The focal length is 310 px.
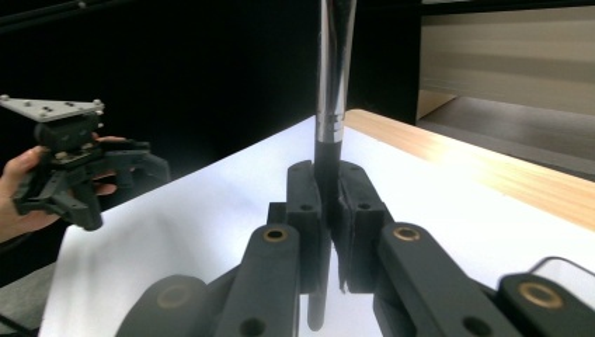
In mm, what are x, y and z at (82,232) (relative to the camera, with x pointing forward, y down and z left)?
(482, 103, 342)

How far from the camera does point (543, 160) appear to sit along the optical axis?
1345mm

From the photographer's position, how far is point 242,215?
1.368 ft

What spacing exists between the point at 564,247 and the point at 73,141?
0.50m

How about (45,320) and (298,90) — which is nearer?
(45,320)

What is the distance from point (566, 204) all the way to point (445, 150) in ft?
0.54

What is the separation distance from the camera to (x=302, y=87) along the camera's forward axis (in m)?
1.35

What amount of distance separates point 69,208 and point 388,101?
4.206 ft

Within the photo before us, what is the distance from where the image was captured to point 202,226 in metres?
0.42

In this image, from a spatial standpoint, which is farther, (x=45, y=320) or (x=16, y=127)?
(x=16, y=127)

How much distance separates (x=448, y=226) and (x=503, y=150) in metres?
1.43

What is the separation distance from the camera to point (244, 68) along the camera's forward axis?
1186 millimetres

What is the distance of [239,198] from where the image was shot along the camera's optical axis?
45.3 cm

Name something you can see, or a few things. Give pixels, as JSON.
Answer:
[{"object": "silver band", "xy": [330, 115]}]

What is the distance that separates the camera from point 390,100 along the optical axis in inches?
52.73

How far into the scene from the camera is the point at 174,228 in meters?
0.43

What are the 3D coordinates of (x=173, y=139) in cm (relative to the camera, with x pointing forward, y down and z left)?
(114.0, -10.6, 46.3)

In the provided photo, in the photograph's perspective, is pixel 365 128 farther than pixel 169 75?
No
